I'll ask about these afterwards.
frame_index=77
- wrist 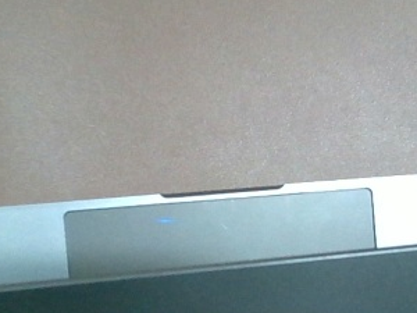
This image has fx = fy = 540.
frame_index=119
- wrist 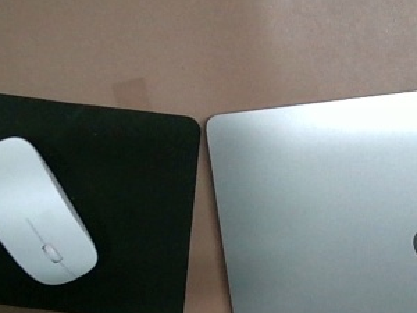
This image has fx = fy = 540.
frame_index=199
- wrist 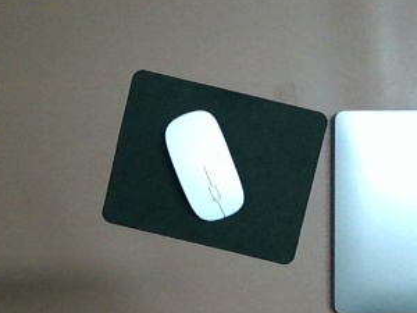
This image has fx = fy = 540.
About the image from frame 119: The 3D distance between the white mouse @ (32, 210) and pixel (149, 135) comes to 9.6 cm.
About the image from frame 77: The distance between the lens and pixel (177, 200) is 23.4 cm.
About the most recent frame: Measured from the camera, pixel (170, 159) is 56.6 cm away.
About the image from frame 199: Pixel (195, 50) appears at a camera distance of 57.0 cm.
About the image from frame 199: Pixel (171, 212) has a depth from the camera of 56.3 cm.
